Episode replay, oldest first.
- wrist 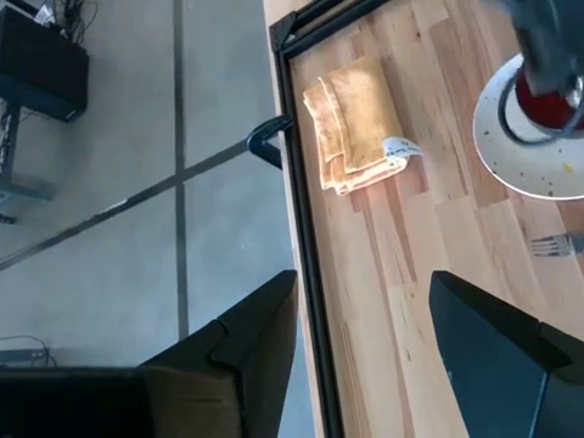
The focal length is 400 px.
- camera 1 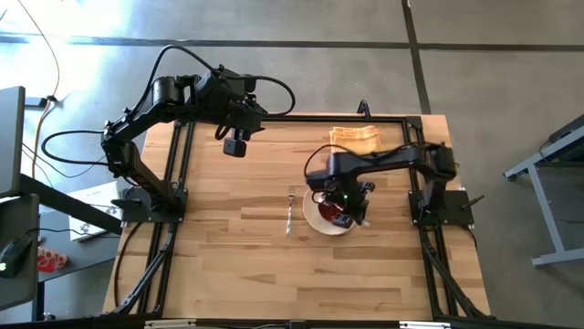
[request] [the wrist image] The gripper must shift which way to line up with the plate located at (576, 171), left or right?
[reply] right
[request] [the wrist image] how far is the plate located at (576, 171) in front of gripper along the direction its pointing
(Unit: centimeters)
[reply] 33.6
